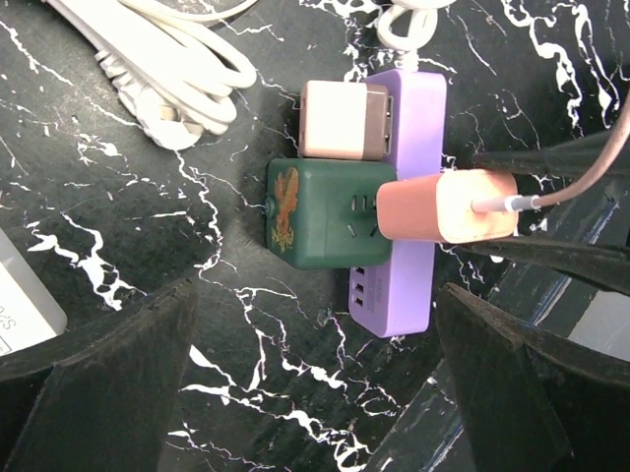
Which has more distance from the camera: the surface at 87,153 or the surface at 255,417? surface at 255,417
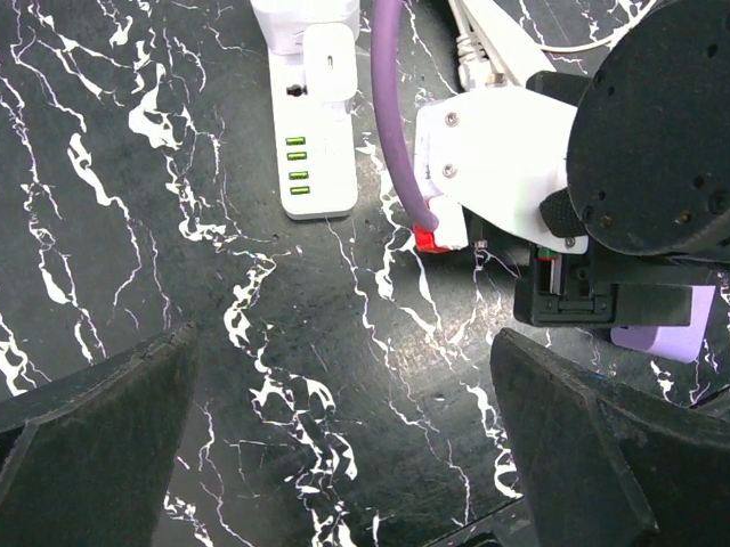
Which has more distance from the camera: the surface at 33,481 or the surface at 75,89? surface at 75,89
